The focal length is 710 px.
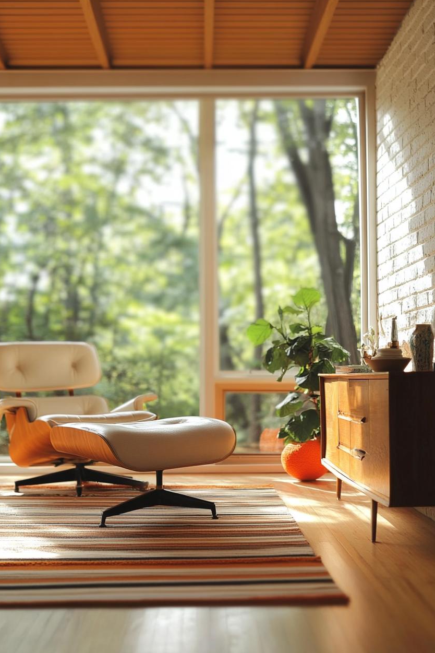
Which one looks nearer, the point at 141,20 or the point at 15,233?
the point at 141,20

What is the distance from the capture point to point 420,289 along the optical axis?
11.2 ft

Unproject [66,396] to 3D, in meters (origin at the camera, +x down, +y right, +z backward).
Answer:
(0.41, -0.87, -4.07)

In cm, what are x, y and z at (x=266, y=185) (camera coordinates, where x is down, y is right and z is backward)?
(-118, 41, -590)

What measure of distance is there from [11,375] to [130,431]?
59.6 inches

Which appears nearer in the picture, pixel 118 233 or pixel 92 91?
pixel 92 91

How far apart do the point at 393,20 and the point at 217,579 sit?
3257 mm

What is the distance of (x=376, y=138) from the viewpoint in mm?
4497

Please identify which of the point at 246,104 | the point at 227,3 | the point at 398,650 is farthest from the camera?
the point at 246,104

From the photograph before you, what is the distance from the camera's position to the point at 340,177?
4.83 m

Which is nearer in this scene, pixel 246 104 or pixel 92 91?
pixel 92 91

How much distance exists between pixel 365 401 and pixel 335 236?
2264 millimetres

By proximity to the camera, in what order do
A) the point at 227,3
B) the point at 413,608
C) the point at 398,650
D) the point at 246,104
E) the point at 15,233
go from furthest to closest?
the point at 15,233, the point at 246,104, the point at 227,3, the point at 413,608, the point at 398,650

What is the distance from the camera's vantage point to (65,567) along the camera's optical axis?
2275 millimetres

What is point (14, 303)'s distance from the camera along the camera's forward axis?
690 centimetres

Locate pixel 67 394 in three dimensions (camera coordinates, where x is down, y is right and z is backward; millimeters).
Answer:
(528, -1172, -5510)

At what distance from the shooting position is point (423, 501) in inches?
93.9

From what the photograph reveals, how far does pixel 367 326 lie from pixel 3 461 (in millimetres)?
2566

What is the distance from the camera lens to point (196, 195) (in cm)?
740

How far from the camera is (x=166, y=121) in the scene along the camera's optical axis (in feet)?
23.6

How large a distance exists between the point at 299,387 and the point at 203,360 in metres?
0.80

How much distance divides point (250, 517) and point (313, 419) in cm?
112

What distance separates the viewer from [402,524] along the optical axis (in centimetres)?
302
